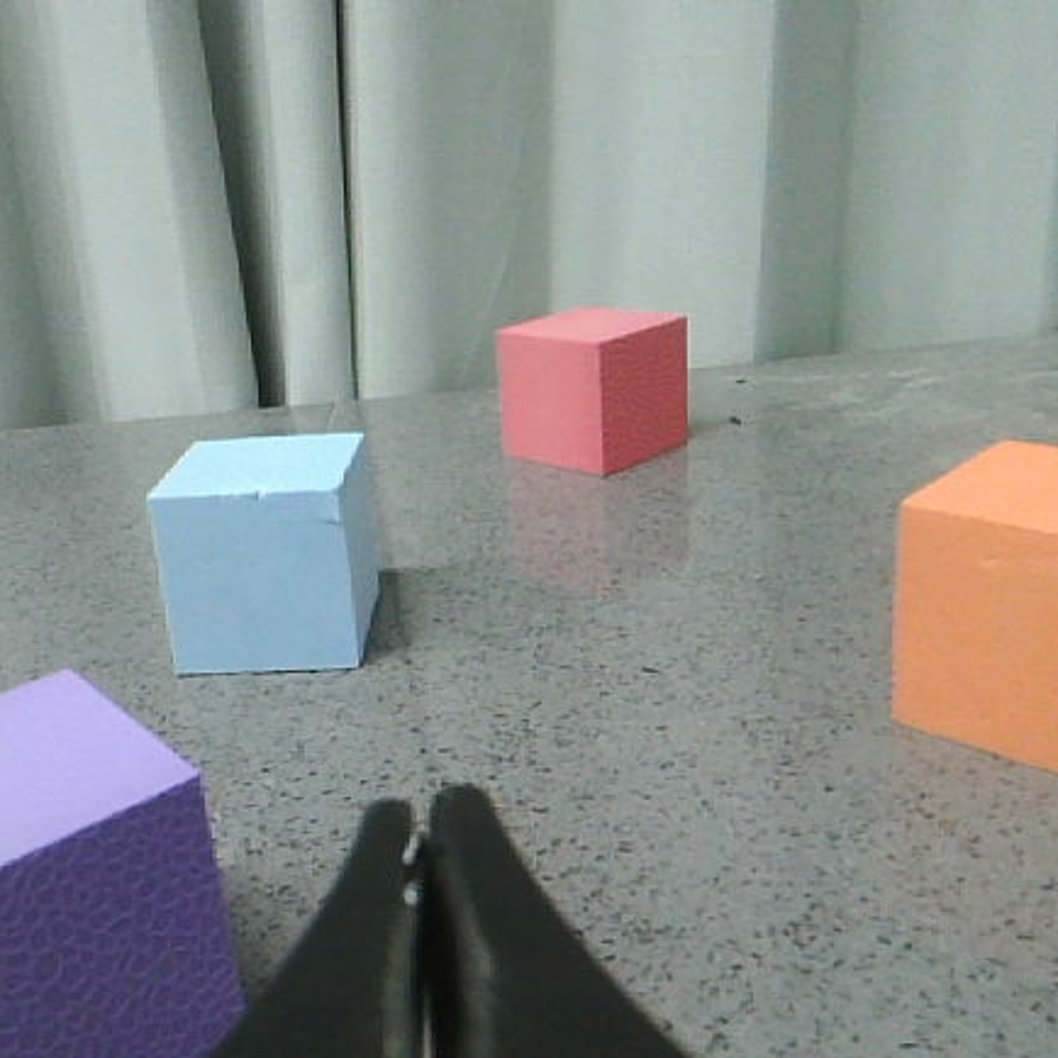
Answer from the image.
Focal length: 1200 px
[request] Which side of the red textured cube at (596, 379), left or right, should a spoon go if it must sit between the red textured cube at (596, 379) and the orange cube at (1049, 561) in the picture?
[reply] right
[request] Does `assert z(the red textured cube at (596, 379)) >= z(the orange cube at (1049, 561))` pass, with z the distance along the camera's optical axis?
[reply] yes
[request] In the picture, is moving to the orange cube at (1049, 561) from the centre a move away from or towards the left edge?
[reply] away from
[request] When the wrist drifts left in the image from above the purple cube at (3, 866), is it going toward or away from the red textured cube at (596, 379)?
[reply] away from
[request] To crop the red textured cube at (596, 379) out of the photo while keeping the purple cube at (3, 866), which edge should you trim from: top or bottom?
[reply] top
